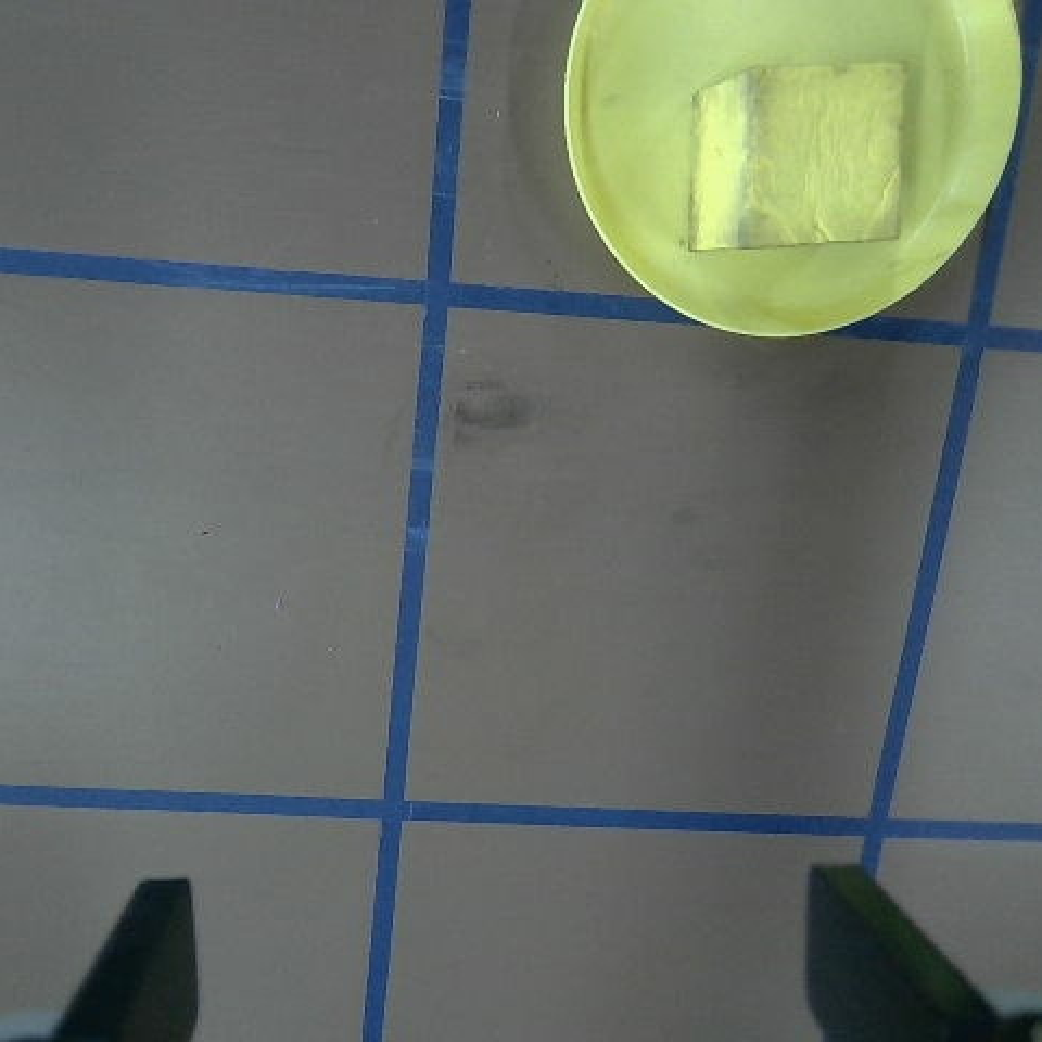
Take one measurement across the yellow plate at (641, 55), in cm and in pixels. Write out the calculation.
Physical size: about 17.5 cm
Edges: (574, 168), (1001, 168)
Size in pixels = 1001 - 574 = 427 px
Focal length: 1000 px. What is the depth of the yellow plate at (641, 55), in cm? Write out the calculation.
Depth = focal length * physical size / size in pixels = 1000 * 17.5 / 427 = 41.0 cm
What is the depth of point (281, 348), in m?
0.422
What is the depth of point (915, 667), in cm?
47.5
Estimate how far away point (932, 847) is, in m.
0.499
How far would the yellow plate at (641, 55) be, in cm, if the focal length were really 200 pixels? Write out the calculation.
Depth = focal length * physical size / size in pixels = 200 * 17.5 / 427 = 8.2 cm
